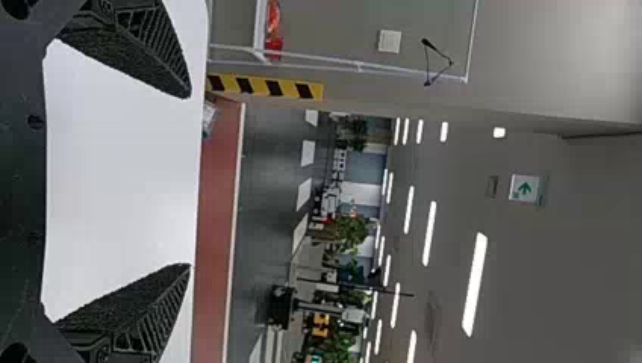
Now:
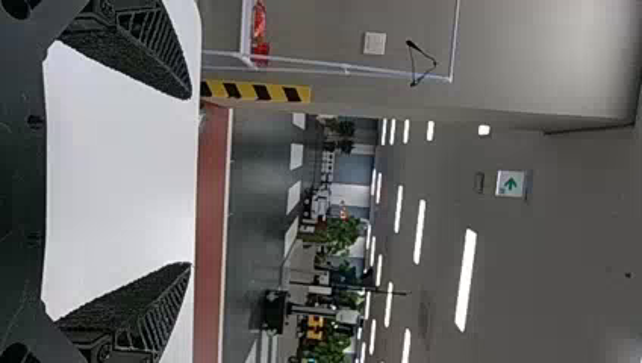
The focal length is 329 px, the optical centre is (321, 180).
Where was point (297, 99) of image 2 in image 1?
[309, 95]
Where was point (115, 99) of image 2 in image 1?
[112, 90]
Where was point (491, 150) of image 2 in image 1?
[506, 153]
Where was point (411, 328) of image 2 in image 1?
[417, 330]
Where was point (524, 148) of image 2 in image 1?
[540, 153]
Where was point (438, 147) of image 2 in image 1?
[452, 148]
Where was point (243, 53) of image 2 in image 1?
[256, 48]
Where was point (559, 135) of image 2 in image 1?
[577, 140]
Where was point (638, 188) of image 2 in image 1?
out of view
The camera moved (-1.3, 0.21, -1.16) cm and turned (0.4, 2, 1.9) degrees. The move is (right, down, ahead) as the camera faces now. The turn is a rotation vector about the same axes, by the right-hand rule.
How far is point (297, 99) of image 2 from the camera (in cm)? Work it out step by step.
Match in image 1: (309, 95)
Lens distortion: small
Without the rotation = (309, 95) rotated by (-0.4, -2, -1.9) degrees = (295, 98)
Parallax in x = 295 − 297 = -2 px, too small to triangulate
Estimated depth ≈ 203.2 cm
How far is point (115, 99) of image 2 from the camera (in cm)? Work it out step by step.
Match in image 1: (112, 90)
Lens distortion: small
Without the rotation = (112, 90) rotated by (-0.4, -2, -1.9) degrees = (93, 98)
Parallax in x = 93 − 115 = -22 px
Pixels from centre = 93 − 321 = -228 px
Depth = (focal length × move right − pixels from centre × move ahead) ÷ parallax = (329 × (-1.3) − (-228) × (-1.16)) ÷ (-22) = (-427.7 − 264.48) ÷ (-22) = -692.18 ÷ (-22) = 31.5 cm
